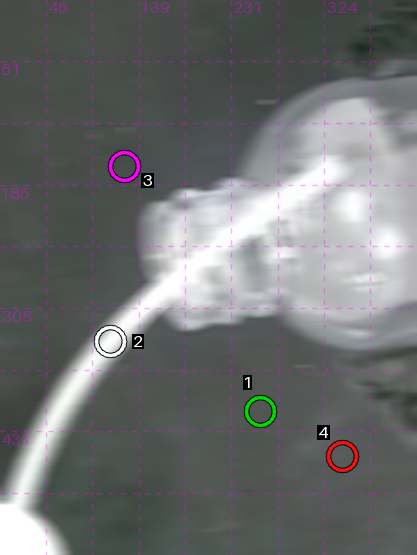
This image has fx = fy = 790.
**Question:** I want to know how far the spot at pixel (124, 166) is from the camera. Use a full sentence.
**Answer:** Relative to the camera, the spot at pixel (124, 166) sits at a depth of 210 millimeters.

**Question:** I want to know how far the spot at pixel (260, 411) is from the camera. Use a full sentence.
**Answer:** Looking through the camera, the spot at pixel (260, 411) is about 208 millimeters away.

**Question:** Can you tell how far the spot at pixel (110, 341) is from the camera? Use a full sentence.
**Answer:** The spot at pixel (110, 341) has a depth from the camera of 204 millimeters.

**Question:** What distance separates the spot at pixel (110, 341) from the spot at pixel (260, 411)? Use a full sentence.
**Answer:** The spot at pixel (260, 411) lies at a distance from the spot at pixel (110, 341) of about 42 millimeters.

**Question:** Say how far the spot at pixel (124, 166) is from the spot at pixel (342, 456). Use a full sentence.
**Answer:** Going straight from the spot at pixel (124, 166) to the spot at pixel (342, 456) covers 95 millimeters.

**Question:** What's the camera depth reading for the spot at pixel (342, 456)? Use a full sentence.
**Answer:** Along the camera's viewing axis, the spot at pixel (342, 456) is 210 millimeters out.

